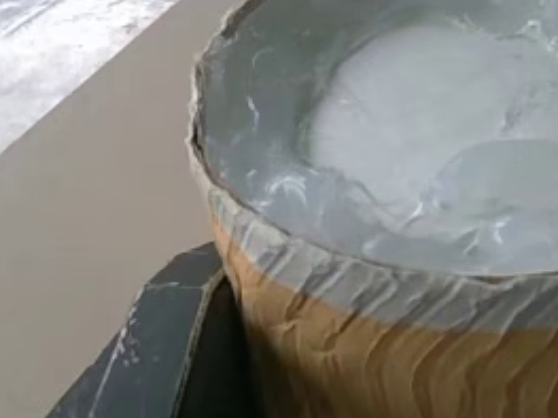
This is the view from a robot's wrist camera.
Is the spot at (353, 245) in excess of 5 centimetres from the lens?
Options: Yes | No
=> Yes
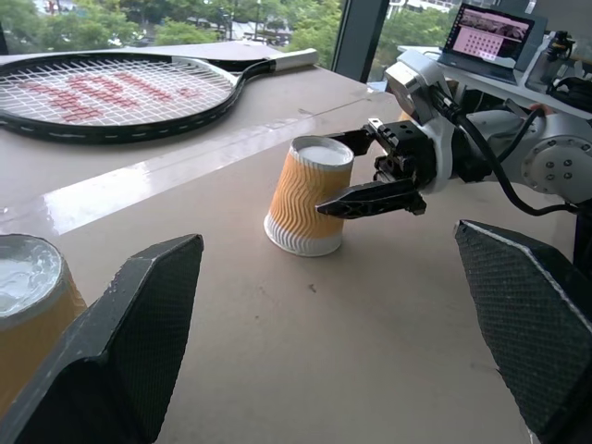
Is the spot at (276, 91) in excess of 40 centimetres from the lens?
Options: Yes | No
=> Yes
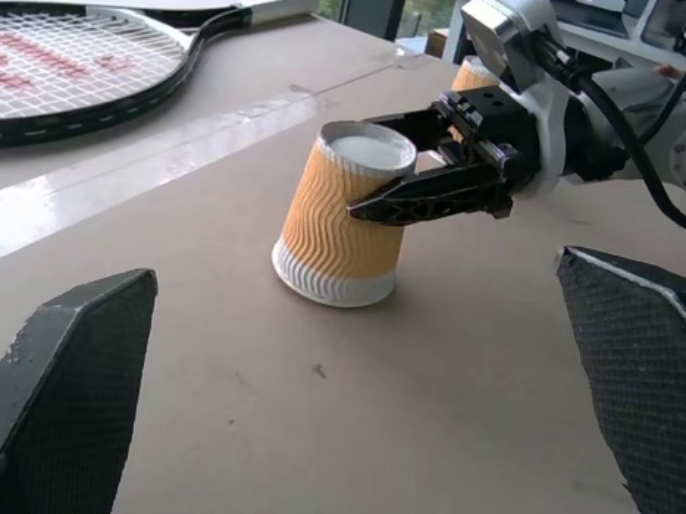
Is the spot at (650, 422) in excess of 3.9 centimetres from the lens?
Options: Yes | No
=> Yes
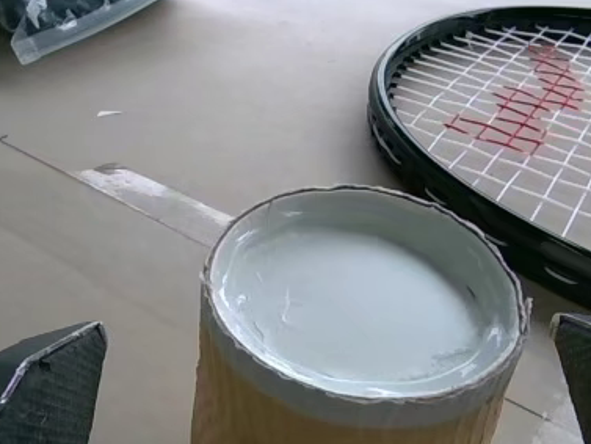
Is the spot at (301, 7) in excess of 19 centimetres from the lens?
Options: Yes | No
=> Yes
